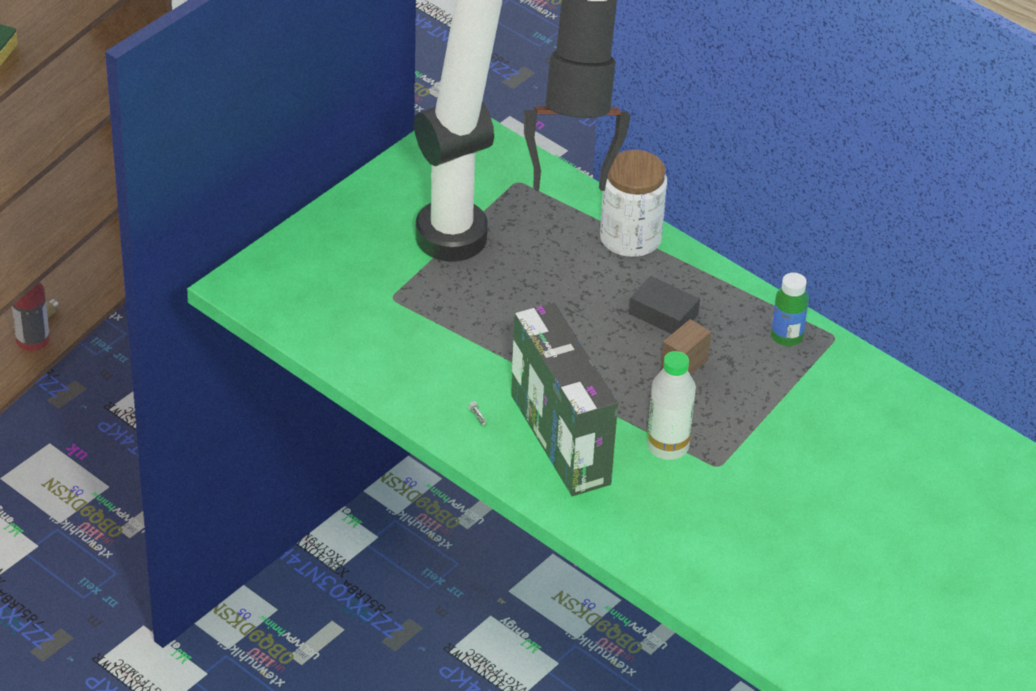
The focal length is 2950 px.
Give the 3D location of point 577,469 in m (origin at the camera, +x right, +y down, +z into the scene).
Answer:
(0.073, 0.152, 3.605)

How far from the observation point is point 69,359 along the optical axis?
492.2 centimetres

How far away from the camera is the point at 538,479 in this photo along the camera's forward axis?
11.998 feet

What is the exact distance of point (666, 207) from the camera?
4538 millimetres

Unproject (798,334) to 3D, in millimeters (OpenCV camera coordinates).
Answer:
(364, -14, 3829)

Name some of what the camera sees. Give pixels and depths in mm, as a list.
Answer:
- jar (634, 204): 3877 mm

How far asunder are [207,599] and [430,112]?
3.493 ft

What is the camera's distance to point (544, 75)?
18.023 feet

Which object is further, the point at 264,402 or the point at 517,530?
the point at 517,530

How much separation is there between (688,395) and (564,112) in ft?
1.280

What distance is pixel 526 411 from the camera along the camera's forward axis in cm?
371.5

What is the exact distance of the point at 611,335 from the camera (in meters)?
3.842

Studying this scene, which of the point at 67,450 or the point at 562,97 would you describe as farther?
the point at 67,450

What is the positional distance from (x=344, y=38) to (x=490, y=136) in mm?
343

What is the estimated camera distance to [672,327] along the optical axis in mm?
3837

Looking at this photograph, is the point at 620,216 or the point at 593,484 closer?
the point at 593,484

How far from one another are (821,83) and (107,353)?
1.414 meters

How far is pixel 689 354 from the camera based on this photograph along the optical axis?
3761 millimetres
